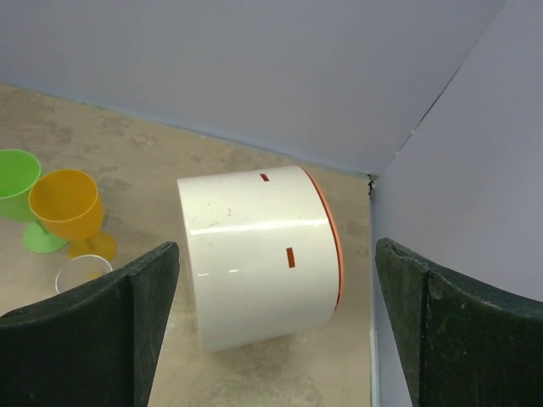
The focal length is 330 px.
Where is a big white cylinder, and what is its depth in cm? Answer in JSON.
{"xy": [265, 246], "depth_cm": 36.7}
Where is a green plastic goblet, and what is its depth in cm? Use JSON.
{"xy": [19, 165], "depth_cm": 46.9}
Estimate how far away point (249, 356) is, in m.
0.531
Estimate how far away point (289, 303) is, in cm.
38.0
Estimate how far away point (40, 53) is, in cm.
68.3
